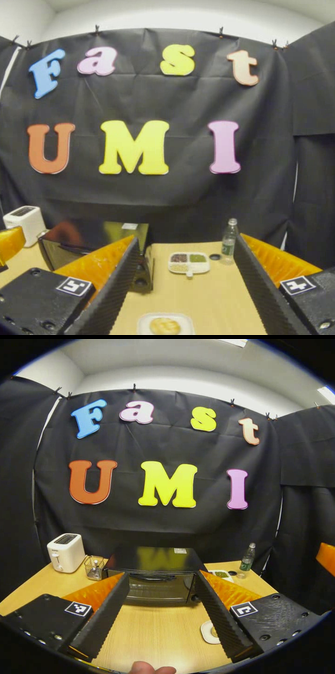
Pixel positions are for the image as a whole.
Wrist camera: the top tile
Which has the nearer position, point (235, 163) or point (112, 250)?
point (112, 250)

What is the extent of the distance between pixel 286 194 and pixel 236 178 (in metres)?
0.34

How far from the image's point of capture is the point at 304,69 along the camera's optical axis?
0.77 metres

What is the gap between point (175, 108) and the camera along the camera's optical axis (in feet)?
3.15

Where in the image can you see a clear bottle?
[228, 241]

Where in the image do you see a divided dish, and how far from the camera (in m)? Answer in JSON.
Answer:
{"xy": [189, 261], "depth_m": 0.644}

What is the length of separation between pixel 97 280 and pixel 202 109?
99.1 centimetres

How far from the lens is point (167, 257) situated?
0.69 meters

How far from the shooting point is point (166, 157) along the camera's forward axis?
0.95 m

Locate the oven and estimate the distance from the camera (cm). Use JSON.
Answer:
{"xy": [82, 244], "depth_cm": 46.5}

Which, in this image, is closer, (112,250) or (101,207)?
(112,250)

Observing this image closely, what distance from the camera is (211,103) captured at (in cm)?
95.1

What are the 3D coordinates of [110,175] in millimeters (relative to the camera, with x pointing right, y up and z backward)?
(-290, -47, -943)

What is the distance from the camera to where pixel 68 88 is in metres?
0.90

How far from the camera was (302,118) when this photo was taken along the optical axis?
2.791 feet

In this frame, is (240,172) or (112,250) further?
(240,172)

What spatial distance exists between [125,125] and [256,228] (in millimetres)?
955

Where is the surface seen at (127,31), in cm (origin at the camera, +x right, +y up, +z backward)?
(-28.7, 98.5, -90.0)

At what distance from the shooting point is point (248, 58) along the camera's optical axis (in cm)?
95.4

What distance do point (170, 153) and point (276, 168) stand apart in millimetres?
601
